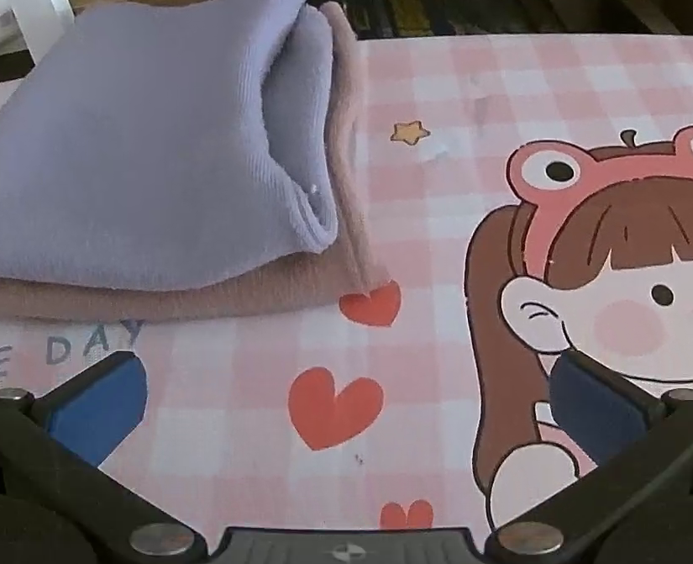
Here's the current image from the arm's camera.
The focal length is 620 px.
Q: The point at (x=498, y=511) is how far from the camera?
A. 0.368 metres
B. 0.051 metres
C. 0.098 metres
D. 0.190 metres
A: D
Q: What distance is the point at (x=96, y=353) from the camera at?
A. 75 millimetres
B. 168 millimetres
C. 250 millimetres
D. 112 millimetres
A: C
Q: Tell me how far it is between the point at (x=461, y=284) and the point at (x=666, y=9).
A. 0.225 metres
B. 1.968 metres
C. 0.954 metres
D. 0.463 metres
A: D
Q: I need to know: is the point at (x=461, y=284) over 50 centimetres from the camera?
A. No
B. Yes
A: A
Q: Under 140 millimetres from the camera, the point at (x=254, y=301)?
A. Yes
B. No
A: B
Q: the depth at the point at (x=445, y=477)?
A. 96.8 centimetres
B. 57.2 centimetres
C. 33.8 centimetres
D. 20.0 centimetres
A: D
